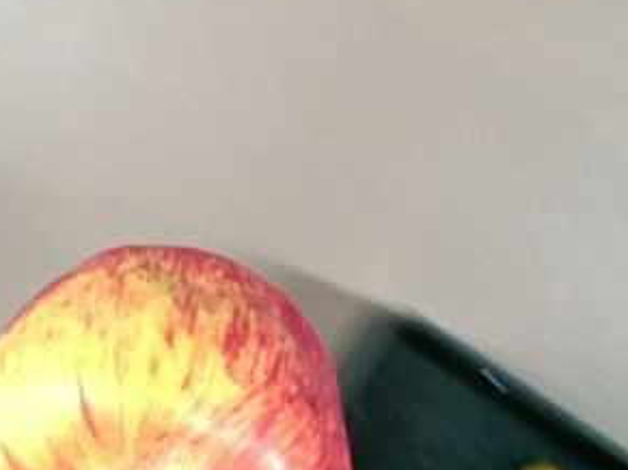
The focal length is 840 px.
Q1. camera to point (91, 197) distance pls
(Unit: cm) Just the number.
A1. 45.6

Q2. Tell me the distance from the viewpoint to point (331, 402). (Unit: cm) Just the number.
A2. 13.8

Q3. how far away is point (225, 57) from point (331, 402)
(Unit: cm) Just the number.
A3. 34.4

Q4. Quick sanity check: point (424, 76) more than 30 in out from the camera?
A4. No.

